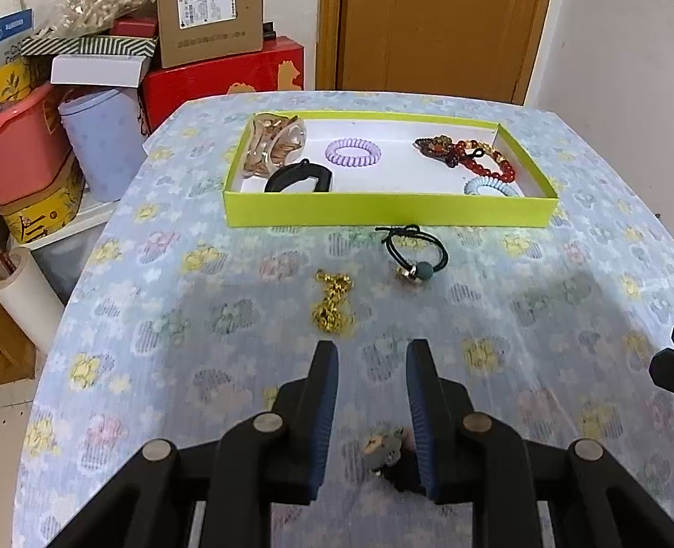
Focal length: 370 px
* **pixel (644,331) depth:** 9 in
* **distance camera to pixel (576,30):** 39 in
* **pixel (610,277) distance from lens:** 10 in
* **depth to pixel (281,351):** 8 in
* **pixel (668,100) vs pixel (435,285) depth delta:** 20 in
* **pixel (651,392) camera depth:** 7 in
